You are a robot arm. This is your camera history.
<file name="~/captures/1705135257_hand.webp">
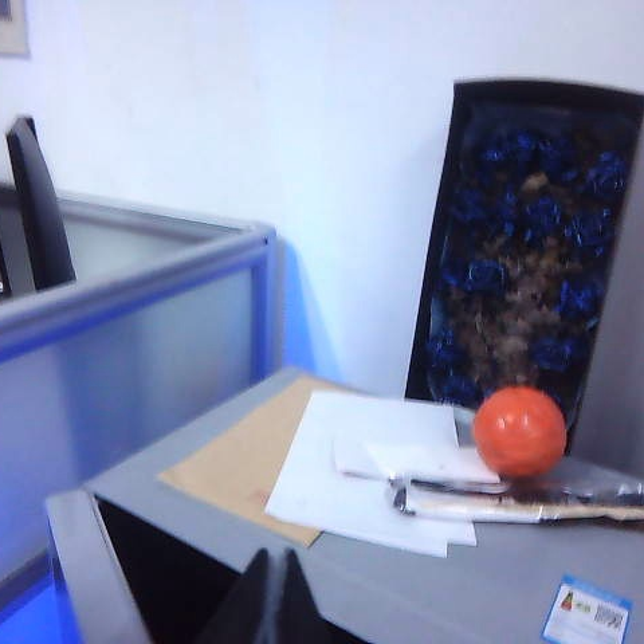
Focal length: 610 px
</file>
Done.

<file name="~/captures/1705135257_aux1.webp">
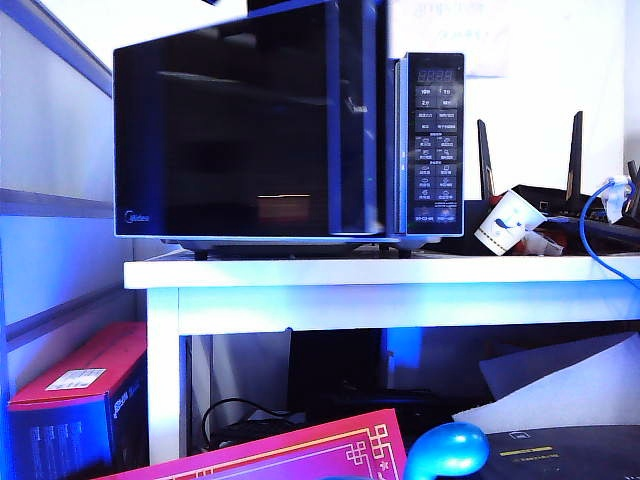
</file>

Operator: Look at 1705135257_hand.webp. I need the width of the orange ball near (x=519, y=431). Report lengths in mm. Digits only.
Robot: 74
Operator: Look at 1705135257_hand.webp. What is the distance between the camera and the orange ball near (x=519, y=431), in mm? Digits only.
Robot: 501
